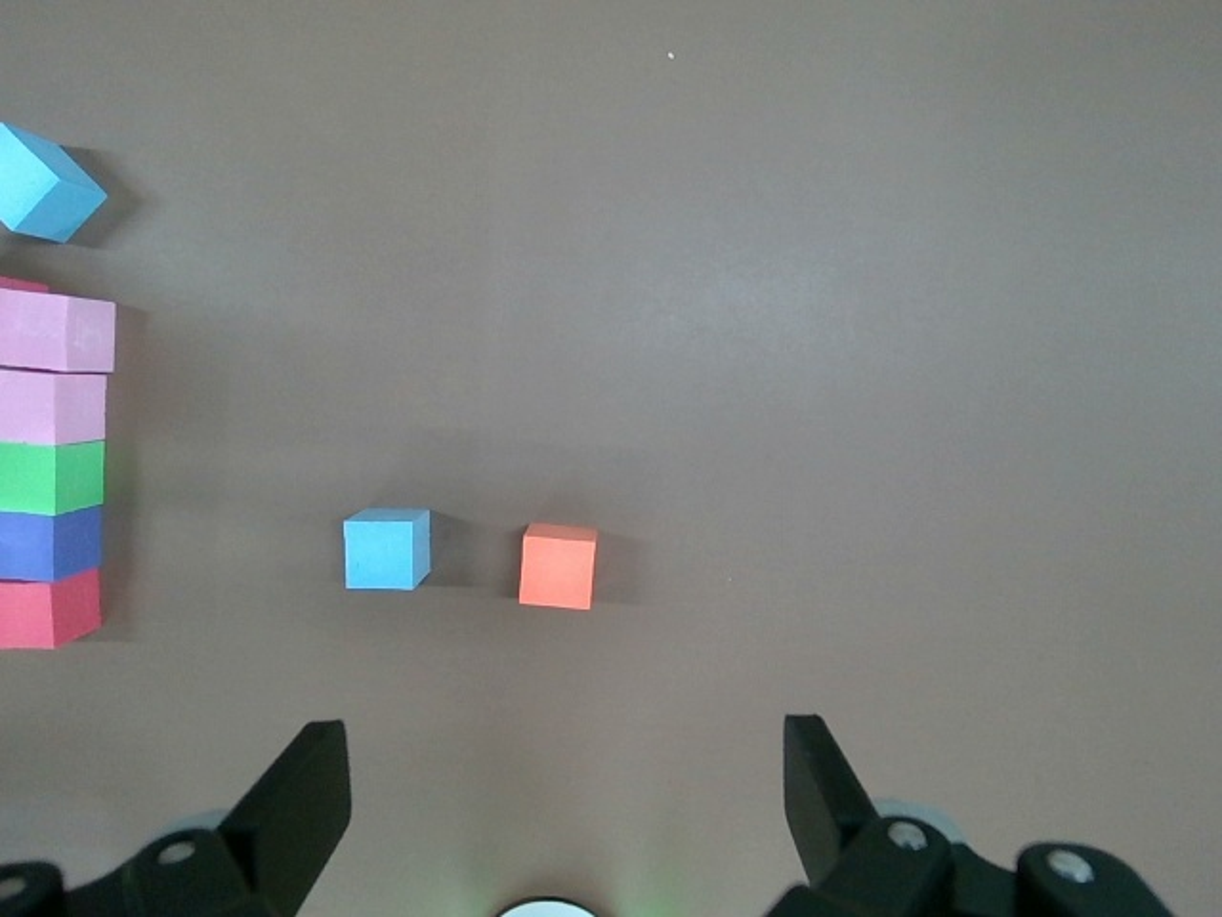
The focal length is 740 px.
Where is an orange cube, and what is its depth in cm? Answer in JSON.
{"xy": [558, 553], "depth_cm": 63.0}
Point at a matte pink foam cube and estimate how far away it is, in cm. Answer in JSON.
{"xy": [44, 616], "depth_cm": 63.3}
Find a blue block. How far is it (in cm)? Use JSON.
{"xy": [388, 554], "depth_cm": 62.6}
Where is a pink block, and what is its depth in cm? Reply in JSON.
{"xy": [52, 333], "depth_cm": 61.5}
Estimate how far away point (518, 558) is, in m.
0.690
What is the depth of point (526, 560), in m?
0.631
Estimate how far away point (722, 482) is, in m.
0.683
